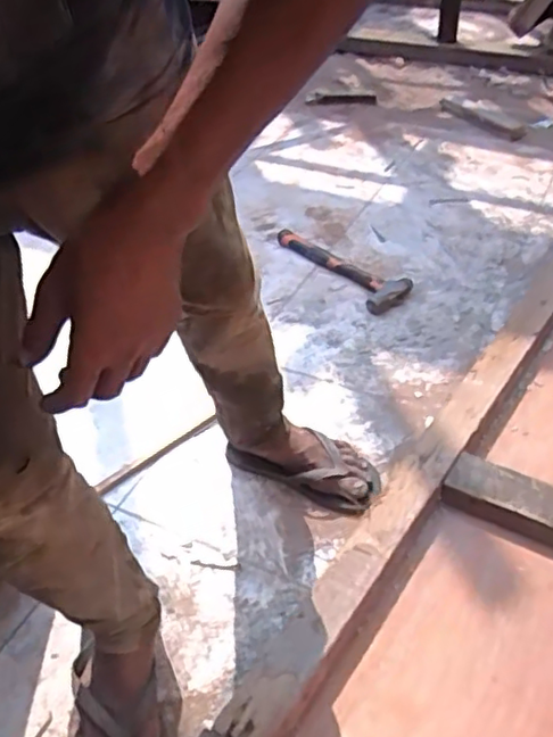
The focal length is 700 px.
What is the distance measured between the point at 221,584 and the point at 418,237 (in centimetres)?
98.1

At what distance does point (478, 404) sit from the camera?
1.108m

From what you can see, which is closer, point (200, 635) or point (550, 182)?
point (200, 635)

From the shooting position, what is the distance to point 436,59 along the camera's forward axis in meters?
2.394

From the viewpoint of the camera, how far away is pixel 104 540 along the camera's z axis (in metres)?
0.717

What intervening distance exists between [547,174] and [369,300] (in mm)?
717

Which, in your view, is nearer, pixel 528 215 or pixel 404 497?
pixel 404 497

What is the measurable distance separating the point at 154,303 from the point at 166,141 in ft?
0.336

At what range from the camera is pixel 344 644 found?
849 mm

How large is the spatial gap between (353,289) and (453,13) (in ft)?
4.735

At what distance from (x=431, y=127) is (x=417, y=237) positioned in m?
0.600

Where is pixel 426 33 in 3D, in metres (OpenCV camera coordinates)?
(0.513, -1.148, 2.402)

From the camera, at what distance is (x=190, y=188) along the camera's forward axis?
1.363 feet

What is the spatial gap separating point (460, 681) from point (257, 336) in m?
0.476

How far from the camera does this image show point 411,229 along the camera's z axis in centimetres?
165.0

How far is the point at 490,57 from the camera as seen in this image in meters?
2.344

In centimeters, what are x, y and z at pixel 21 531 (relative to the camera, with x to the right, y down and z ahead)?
(-20.7, 13.3, 57.1)

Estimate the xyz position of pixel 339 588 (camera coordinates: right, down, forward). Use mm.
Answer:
(77, 270, 855)

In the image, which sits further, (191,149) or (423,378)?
(423,378)

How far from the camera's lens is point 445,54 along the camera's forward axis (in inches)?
94.34

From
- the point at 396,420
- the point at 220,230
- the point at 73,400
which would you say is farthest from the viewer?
the point at 396,420

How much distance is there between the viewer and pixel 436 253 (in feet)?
5.179

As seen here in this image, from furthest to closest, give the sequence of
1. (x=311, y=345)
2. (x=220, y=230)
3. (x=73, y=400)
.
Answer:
1. (x=311, y=345)
2. (x=220, y=230)
3. (x=73, y=400)
